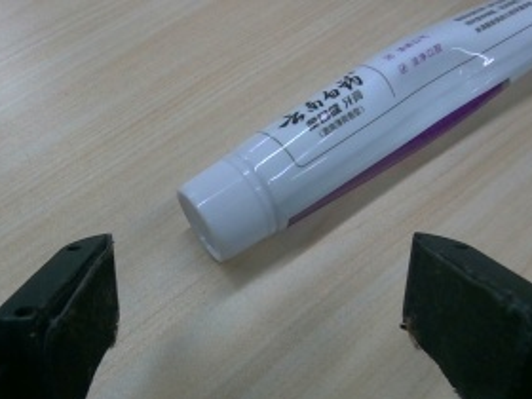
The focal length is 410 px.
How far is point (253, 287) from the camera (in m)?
0.132
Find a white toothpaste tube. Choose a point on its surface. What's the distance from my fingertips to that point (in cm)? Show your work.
Where the fingertips would meet: pixel (265, 255), depth ≈ 11.4 cm
White toothpaste tube: pixel (430, 80), depth ≈ 13.7 cm
Ahead = object depth - fingertip depth = 13.7 - 11.4 = 2.3 cm
Right of the fingertips ≈ 5.8 cm
Down from the fingertips ≈ -5.7 cm
Distance = √(ahead² + right² + down²) = √(2.3² + 5.8² + (-5.7)²) = 8.5 cm
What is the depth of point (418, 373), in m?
0.119
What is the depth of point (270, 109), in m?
0.166
